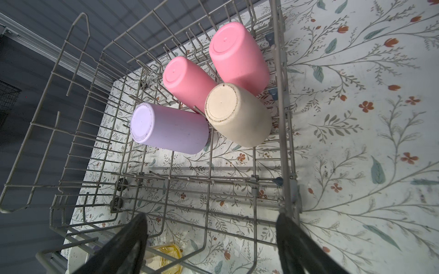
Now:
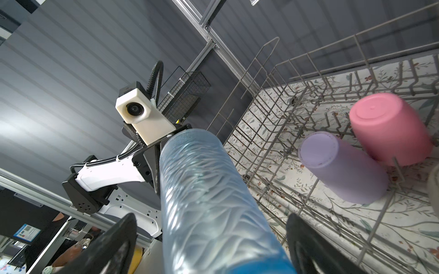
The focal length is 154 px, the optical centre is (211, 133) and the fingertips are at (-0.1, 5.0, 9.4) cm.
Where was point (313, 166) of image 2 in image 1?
[143, 139]
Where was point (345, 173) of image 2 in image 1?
[168, 132]
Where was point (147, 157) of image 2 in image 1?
out of view
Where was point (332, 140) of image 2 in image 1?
[148, 109]
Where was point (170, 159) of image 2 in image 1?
out of view
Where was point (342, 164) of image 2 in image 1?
[163, 125]
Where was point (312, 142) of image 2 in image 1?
[137, 117]
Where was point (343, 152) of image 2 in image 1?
[161, 115]
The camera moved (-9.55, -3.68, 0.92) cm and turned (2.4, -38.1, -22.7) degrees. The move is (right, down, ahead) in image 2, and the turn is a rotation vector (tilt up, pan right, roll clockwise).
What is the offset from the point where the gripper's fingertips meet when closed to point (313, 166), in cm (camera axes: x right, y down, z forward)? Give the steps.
Match in image 1: (143, 139)
Lens distortion: small
Without the rotation = (143, 139) rotated by (-2.4, 38.1, 22.7) degrees = (249, 140)
Parallax in x = 249 - 313 = -64 px
Pixels from centre = 249 - 211 = 38 px
Depth = (focal length * move right - pixels from centre * move ahead) / parallax = (154 * (-9.55) - 38 * 0.92) / (-64) = (-1470.7 - 34.96) / (-64) = -1505.66 / (-64) = 23.5 cm
Right of the camera ≈ 15.7 cm
Down from the camera ≈ 4.7 cm
From the fingertips = (right, down, depth) - fingertips = (15.7, 4.7, 23.5) - (-0.1, 5.0, 9.4) = (15.8, -0.3, 14.1) cm
If I closed now, would that point be between the fingertips? no
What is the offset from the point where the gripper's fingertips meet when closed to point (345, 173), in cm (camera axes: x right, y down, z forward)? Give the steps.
Match in image 1: (168, 132)
Lens distortion: small
Without the rotation = (168, 132) rotated by (-2.4, 38.1, 22.7) degrees = (275, 143)
Parallax in x = 275 - 345 = -70 px
Pixels from centre = 275 - 211 = 64 px
Depth = (focal length * move right - pixels from centre * move ahead) / parallax = (154 * (-9.55) - 64 * 0.92) / (-70) = (-1470.7 - 58.88) / (-70) = -1529.58 / (-70) = 21.9 cm
Right of the camera ≈ 19.1 cm
Down from the camera ≈ 5.3 cm
From the fingertips = (right, down, depth) - fingertips = (19.1, 5.3, 21.9) - (-0.1, 5.0, 9.4) = (19.2, 0.3, 12.5) cm
If I closed now, would that point be between the fingertips? no
